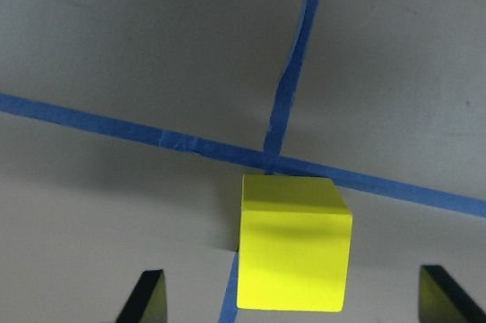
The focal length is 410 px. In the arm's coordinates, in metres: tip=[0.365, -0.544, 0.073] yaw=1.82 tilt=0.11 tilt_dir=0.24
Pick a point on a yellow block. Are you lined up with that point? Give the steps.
Yellow block: at (295, 217)
Where the gripper would land: (285, 246)
Offset right in the image ≈ 0.005 m
Offset up in the image ≈ 0.012 m
Image right, in the arm's axes = (cos(yaw), sin(yaw)) = (cos(1.82), sin(1.82)) = (-0.247, 0.969)
Image up, in the arm's axes = (-sin(yaw), cos(yaw)) = (-0.969, -0.247)
Move = offset right × image right + offset up × image up = 0.005 × (-0.247, 0.969) + 0.012 × (-0.969, -0.247) = (-0.013, 0.002) m
New position = tip + move = (0.365, -0.544) + (-0.013, 0.002) = (0.352, -0.542) m
Length of the move = √((-0.013)² + 0.002²) = 0.013 m
Lined up (within 0.02 m)? 0.013 < 0.02, so yes
